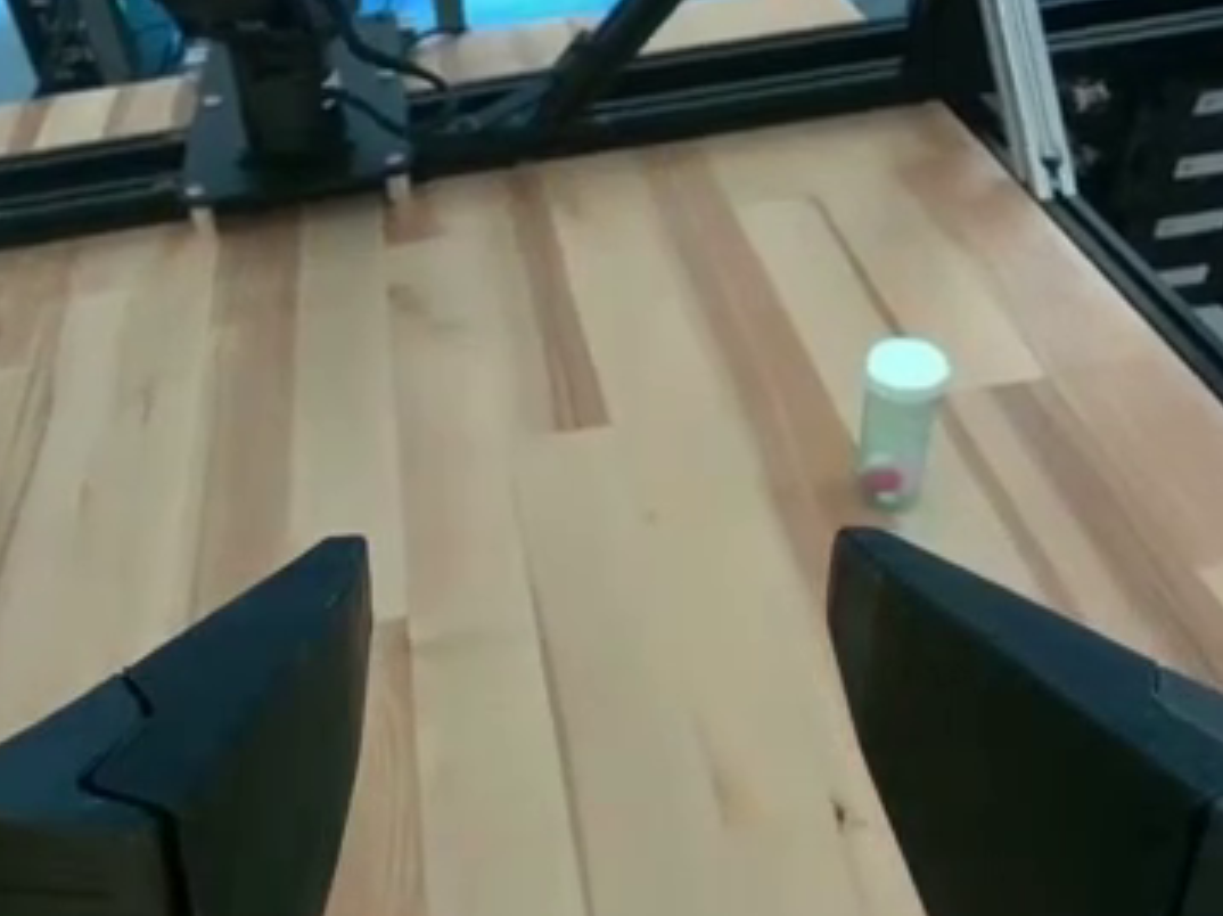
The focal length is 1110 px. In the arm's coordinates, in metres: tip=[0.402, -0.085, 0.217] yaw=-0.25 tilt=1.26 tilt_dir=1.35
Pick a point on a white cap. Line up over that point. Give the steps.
White cap: pixel (907, 364)
Where the gripper would land: below the picture
Error right in the picture ≈ 0.114 m
Error up in the picture ≈ 0.225 m
Picture right, in the arm's axes = (cos(yaw), sin(yaw)) = (cos(-0.25), sin(-0.25)) = (0.969, -0.247)
Picture up, in the arm's axes = (-sin(yaw), cos(yaw)) = (0.247, 0.969)
Move = error right * picture right + error up * picture up = 0.114 * (0.969, -0.247) + 0.225 * (0.247, 0.969) = (0.166, 0.190) m
Goal = tip + move = (0.402, -0.085) + (0.166, 0.190) = (0.568, 0.105) m
Length of the move = sqrt(0.166^2 + 0.190^2) = 0.252 m
Lined up before moving (within 0.02 m)? 0.252 >= 0.02, so no
